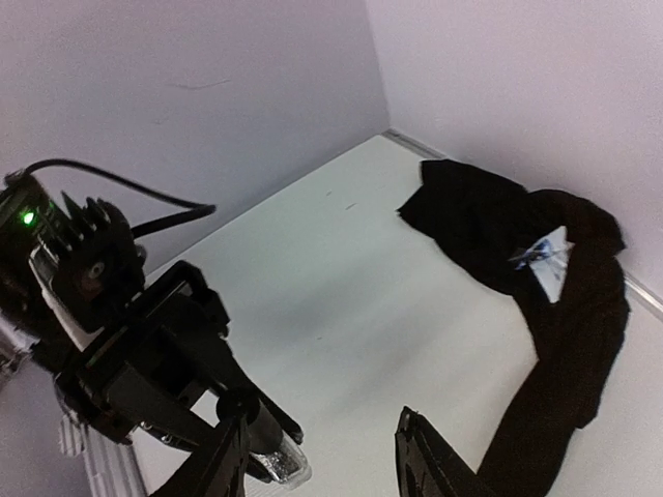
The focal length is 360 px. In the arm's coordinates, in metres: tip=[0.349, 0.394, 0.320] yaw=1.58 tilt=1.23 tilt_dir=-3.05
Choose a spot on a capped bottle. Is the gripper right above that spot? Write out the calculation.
Capped bottle: pixel (272, 457)
Spot straight below the gripper: (395, 494)
Error right in the picture ≈ -0.030 m
Error up in the picture ≈ -0.002 m
Picture right, in the arm's axes = (cos(yaw), sin(yaw)) = (cos(1.58), sin(1.58)) = (-0.009, 1.000)
Picture up, in the arm's axes = (-sin(yaw), cos(yaw)) = (-1.000, -0.009)
Move = error right * picture right + error up * picture up = -0.030 * (-0.009, 1.000) + (-0.002) * (-1.000, -0.009) = (0.002, -0.030) m
Goal = tip + move = (0.349, 0.394) + (0.002, -0.030) = (0.351, 0.364) m
Distance to move = sqrt(0.002^2 + (-0.030)^2) = 0.030 m
Lined up (within 0.02 m)? 0.030 >= 0.02, so no
